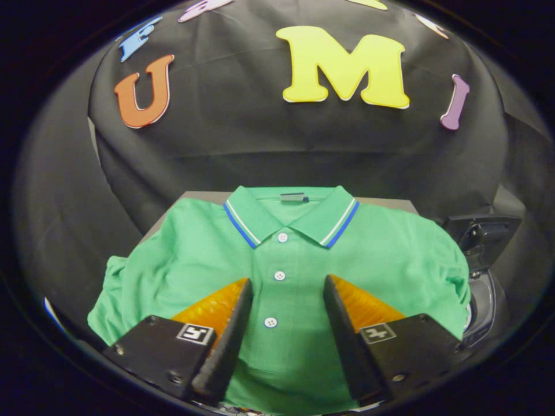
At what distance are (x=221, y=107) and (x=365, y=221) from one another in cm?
58.5

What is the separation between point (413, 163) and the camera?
22.08 inches

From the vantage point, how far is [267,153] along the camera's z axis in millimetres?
624

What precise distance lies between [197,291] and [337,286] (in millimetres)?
122

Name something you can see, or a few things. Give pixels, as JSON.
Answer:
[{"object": "green polo shirt", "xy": [286, 259]}]

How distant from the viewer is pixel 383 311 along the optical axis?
0.260 feet

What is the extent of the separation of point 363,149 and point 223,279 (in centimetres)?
61.9

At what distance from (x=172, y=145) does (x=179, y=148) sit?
0.036 m

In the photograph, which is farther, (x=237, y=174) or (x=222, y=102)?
(x=237, y=174)

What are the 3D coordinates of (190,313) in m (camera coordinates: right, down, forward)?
(-0.053, 0.071, 0.084)

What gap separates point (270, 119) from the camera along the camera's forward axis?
536 millimetres

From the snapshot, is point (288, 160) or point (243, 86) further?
point (288, 160)

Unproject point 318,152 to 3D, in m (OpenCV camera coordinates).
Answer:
(0.139, -0.220, 0.600)

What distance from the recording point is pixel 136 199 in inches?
29.68

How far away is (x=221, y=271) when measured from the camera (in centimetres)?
16.6

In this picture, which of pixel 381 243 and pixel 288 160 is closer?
pixel 381 243

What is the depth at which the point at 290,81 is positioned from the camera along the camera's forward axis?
1.416ft

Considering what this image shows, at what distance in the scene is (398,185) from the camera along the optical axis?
643 millimetres
